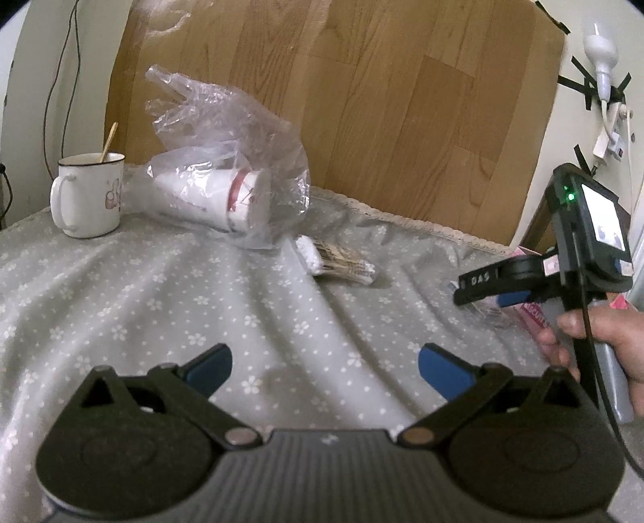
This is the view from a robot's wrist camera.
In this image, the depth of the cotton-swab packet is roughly 0.29 meters.
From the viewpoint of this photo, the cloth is 0.20 meters away.
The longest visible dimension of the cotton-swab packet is 0.08 meters.
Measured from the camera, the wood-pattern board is 0.36 meters away.
